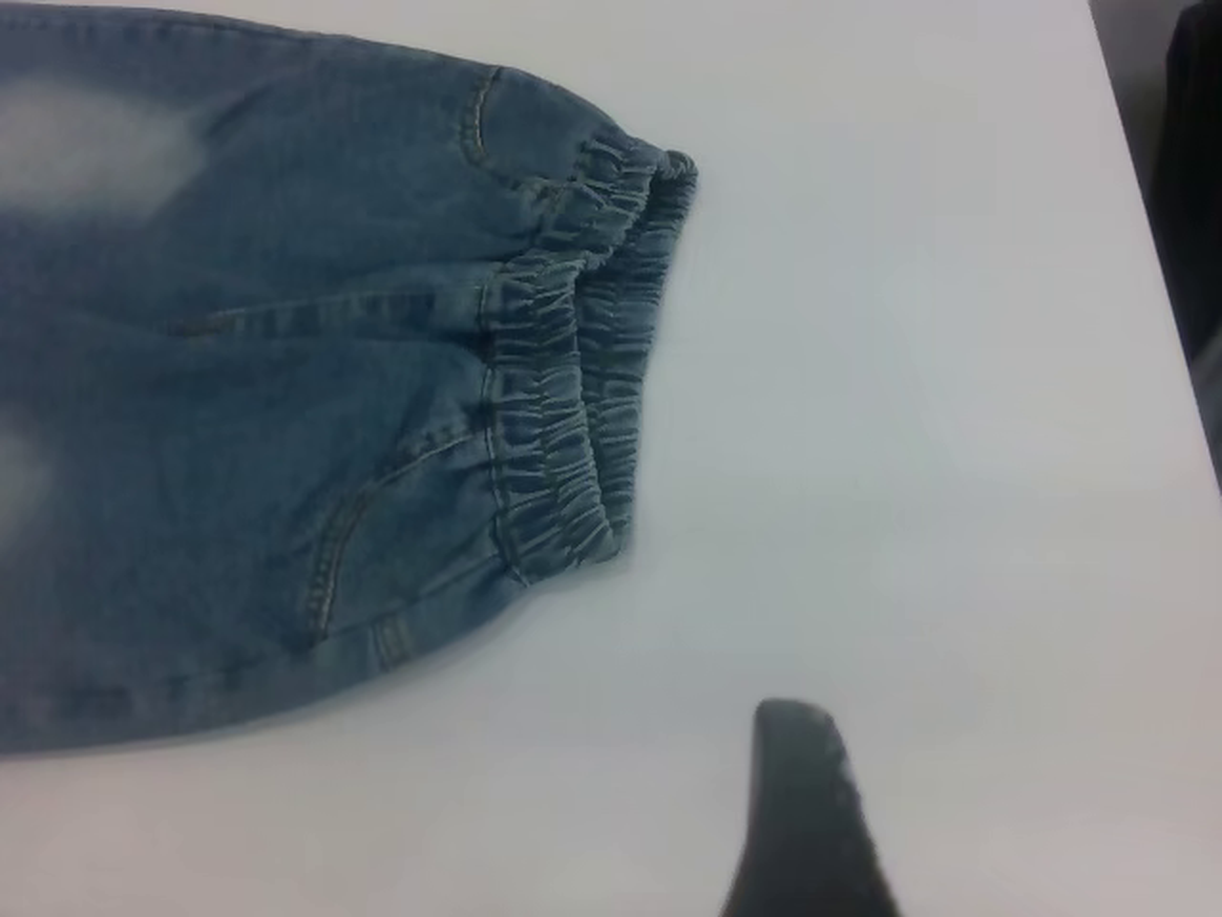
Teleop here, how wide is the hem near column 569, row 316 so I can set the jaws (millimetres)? 69 mm
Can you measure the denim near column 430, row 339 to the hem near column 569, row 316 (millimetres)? 63 mm
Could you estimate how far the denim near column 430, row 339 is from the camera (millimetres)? 514 mm
